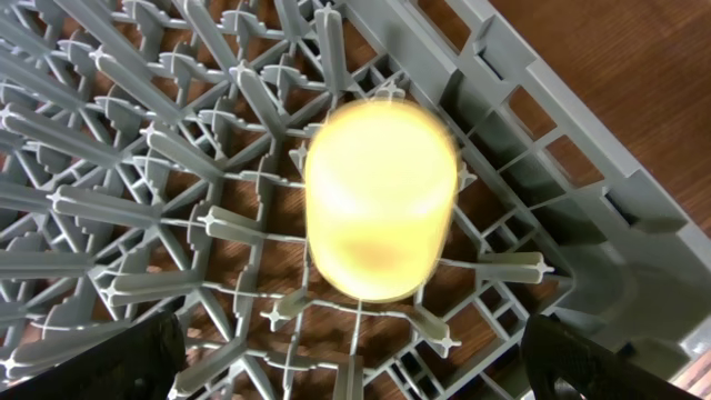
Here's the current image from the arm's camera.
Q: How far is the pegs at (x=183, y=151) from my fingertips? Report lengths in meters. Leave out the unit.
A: 0.151
